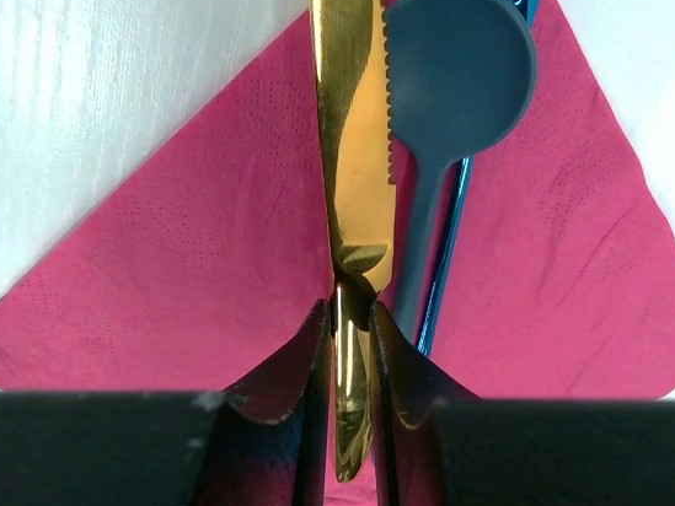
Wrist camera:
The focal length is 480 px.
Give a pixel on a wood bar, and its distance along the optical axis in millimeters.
Can't see any wood bar.
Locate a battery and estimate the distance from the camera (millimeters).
Not visible.
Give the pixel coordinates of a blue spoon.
(459, 66)
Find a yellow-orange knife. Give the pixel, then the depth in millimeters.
(354, 146), 119 millimeters
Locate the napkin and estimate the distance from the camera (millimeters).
(185, 257), 150 millimeters
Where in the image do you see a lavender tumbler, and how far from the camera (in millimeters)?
No lavender tumbler in this image.
